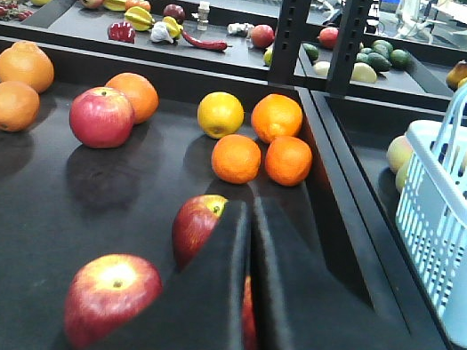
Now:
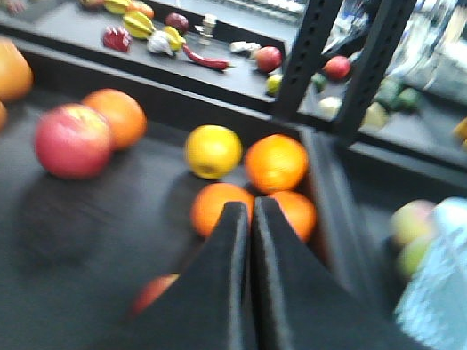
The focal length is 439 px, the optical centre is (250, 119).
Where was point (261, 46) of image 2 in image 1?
[254, 25]
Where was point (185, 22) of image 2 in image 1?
[181, 11]
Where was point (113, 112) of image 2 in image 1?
[131, 90]
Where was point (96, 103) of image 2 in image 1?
[115, 84]
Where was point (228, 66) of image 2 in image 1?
[226, 46]
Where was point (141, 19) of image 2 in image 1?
[141, 12]
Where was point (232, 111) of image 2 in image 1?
[234, 80]
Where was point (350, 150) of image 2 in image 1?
[343, 99]
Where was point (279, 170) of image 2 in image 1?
[280, 122]
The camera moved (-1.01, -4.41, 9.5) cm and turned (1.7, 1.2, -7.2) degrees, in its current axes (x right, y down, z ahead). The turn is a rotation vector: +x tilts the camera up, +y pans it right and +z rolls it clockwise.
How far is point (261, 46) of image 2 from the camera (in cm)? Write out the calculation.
Same point in image 1: (254, 25)
Lens distortion: small
Without the rotation = (254, 25) rotated by (-1.7, -1.2, 7.2) degrees = (256, 39)
Shift in y = 39 − 46 = -7 px, too small to triangulate
Depth by eye ≈ 158.7 cm
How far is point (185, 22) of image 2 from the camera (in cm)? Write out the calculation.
Same point in image 1: (181, 11)
Lens distortion: small
Without the rotation = (181, 11) rotated by (-1.7, -1.2, 7.2) degrees = (185, 16)
Shift in y = 16 − 22 = -6 px, too small to triangulate
Depth by eye ≈ 143.9 cm
